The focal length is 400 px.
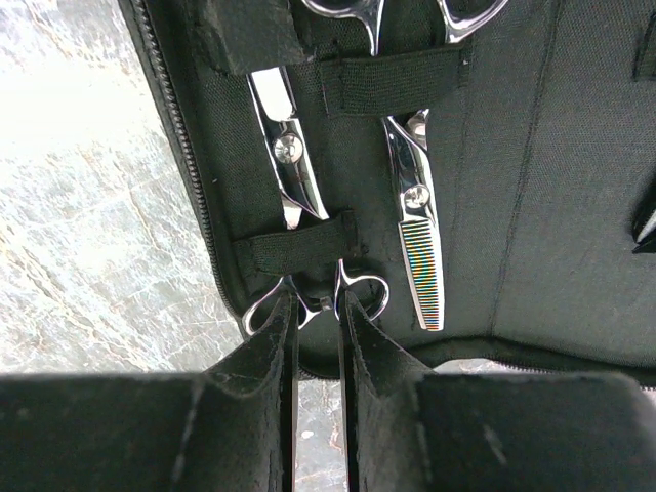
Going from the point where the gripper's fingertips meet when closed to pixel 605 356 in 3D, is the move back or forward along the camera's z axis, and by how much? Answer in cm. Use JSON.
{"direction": "forward", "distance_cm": 4.8}

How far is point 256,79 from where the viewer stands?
4.00 inches

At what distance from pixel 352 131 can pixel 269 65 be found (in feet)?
0.104

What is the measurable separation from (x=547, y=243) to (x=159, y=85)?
142 mm

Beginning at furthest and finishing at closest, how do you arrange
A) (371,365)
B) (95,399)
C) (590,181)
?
(590,181), (371,365), (95,399)

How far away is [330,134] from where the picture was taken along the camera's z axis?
11.7 cm

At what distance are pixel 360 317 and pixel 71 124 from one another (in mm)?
94

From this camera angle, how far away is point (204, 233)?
0.123m

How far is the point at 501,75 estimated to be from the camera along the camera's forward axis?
113 millimetres

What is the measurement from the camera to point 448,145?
124mm

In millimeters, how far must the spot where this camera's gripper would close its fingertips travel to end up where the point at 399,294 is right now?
32

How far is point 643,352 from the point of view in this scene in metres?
0.197

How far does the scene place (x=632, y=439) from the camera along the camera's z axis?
32 mm

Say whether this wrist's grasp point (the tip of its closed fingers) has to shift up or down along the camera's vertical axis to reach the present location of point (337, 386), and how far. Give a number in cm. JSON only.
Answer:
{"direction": "down", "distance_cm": 4.9}

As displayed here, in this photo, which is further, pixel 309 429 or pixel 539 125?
pixel 309 429

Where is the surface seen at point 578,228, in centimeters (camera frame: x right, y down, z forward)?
(9.4, -0.7, 14.8)

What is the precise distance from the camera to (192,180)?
0.111m

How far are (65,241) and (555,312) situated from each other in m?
0.193

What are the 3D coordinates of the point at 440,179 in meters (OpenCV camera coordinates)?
(0.037, -0.022, 0.131)

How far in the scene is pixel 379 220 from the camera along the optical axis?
137 mm

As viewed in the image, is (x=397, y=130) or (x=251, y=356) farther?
(x=397, y=130)

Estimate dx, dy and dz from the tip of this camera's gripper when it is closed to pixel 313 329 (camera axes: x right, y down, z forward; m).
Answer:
(-0.003, 0.012, 0.009)

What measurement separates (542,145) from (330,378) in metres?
0.122

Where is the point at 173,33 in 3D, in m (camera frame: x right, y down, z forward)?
(-0.036, -0.050, 0.094)

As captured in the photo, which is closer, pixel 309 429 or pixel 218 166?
pixel 218 166

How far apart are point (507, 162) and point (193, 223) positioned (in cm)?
10.4

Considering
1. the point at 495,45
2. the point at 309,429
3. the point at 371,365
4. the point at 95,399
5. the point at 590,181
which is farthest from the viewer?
the point at 309,429
